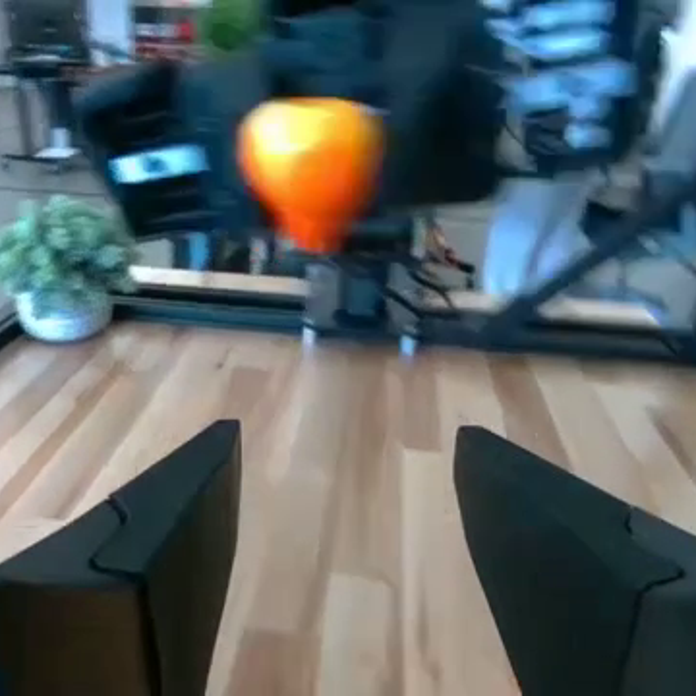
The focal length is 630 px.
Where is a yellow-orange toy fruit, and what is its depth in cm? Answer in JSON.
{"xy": [310, 138], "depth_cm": 13.2}
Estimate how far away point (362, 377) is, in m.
0.616
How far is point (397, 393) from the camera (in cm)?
59.0
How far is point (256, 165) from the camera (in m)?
0.142
